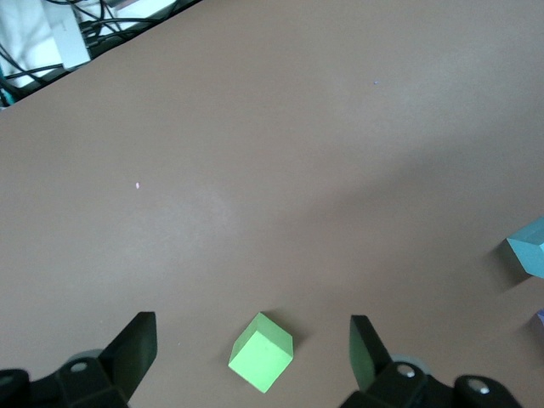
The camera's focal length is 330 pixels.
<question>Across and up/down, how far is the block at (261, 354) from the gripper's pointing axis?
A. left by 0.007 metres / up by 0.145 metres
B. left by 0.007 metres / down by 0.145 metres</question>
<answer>B</answer>
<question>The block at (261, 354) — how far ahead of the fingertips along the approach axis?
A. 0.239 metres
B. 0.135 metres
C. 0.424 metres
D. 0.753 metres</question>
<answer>A</answer>
